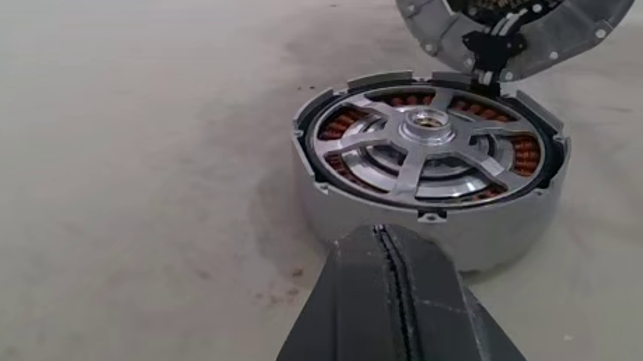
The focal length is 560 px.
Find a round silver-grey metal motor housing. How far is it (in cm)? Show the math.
Location: (434, 158)
Endpoints: (292, 136), (560, 193)
Span in the image = sqrt((560 - 292)^2 + (193 - 136)^2) = 274 px
Actual span ≈ 9.1 cm
Distance = focal length * actual span / span in the image = 560 * 9.1 / 274 = 18.6 cm
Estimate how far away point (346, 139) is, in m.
0.197
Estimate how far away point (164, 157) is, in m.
0.234
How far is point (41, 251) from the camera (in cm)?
19.0
